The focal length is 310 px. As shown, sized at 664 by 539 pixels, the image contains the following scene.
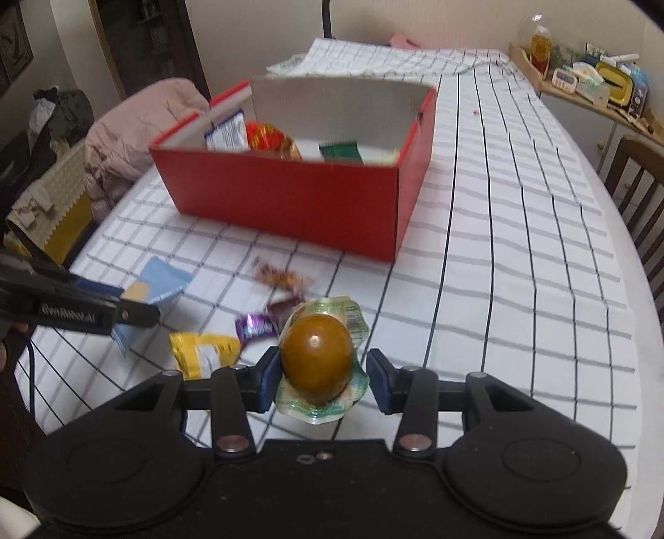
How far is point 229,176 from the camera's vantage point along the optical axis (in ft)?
0.89

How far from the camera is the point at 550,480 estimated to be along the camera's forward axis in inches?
1.45

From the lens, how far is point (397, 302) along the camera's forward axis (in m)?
0.26

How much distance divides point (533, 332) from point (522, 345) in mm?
18

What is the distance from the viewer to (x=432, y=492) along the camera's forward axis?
4.3 cm

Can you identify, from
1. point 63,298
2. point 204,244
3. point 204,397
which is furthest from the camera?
point 204,244

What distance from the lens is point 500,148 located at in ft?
1.32

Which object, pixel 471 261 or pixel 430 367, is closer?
pixel 430 367

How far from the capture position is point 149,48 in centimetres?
222.5

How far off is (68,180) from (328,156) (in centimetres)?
178.7

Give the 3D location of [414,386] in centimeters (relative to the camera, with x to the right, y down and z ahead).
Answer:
(2.6, 3.1, 8.4)

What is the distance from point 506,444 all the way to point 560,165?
0.53m

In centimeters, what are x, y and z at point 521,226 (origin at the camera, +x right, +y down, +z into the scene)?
(22.4, -6.4, 29.9)

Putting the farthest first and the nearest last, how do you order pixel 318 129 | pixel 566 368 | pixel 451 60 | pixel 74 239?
pixel 74 239 → pixel 451 60 → pixel 318 129 → pixel 566 368

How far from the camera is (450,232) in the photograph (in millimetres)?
301

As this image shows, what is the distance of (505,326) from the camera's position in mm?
232

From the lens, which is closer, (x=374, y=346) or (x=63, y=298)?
(x=63, y=298)

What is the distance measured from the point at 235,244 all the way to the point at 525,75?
95.1 centimetres

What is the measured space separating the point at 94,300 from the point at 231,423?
0.13m

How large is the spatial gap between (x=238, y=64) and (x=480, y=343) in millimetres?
1366

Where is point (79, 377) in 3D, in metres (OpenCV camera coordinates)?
(-0.260, 0.102, 0.239)

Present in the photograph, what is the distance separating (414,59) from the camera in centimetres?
71.6

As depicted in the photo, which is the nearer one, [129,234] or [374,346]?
[374,346]
